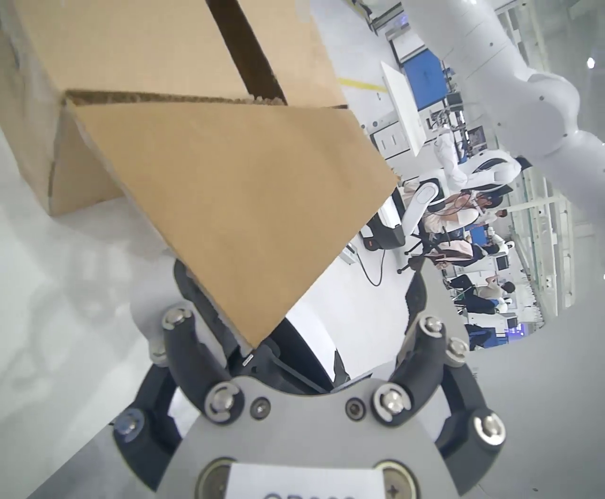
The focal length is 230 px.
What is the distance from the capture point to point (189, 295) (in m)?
0.088

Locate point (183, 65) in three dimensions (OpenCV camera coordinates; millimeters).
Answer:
(-67, -98, 114)

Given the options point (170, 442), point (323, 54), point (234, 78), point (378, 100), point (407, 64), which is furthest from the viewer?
point (407, 64)

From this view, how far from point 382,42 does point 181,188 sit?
6292 mm

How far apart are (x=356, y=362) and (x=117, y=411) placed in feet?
5.616

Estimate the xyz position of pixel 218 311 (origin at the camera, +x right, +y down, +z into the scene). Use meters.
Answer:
(-0.041, 0.028, 0.102)

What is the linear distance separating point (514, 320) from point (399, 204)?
4346 millimetres

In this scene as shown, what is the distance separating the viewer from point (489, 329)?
163.34 inches

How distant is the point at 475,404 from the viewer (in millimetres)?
67

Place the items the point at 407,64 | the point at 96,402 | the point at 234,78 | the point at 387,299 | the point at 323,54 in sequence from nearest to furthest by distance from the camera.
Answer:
the point at 234,78
the point at 96,402
the point at 323,54
the point at 387,299
the point at 407,64

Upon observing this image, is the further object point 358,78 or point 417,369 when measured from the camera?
point 358,78

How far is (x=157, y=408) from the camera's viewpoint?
7.0 cm

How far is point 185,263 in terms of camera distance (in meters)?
0.094

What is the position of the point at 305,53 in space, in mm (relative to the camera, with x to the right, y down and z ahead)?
(-4, -196, 217)

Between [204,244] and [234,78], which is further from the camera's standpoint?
[234,78]

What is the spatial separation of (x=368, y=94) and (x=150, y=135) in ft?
12.594

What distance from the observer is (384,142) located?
9.327ft

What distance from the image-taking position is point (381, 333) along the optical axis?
203.3cm

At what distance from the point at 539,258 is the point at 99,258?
7217 millimetres

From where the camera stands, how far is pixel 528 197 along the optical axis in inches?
188.91

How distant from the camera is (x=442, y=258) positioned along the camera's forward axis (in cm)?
239.1

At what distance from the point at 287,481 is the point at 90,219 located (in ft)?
0.857

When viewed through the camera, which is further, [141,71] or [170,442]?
[141,71]
